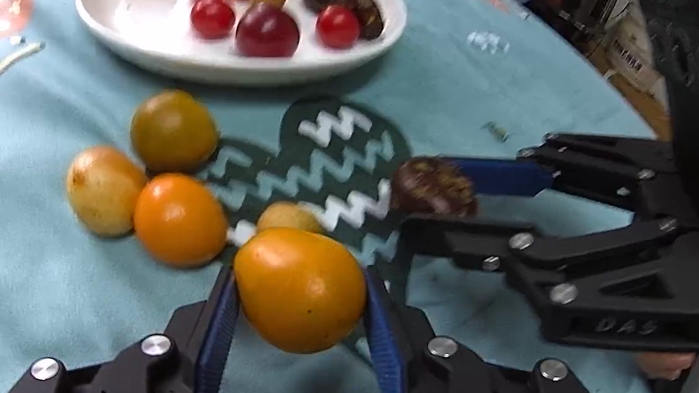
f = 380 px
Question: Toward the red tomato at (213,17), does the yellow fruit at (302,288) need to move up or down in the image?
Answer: up

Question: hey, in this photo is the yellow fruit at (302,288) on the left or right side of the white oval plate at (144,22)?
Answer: right

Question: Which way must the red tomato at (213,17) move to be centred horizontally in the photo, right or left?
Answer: right

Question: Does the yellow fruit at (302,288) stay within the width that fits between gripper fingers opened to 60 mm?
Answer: yep

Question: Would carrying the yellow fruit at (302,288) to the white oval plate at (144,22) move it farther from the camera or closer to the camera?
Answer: farther

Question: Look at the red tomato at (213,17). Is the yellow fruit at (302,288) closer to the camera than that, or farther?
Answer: closer

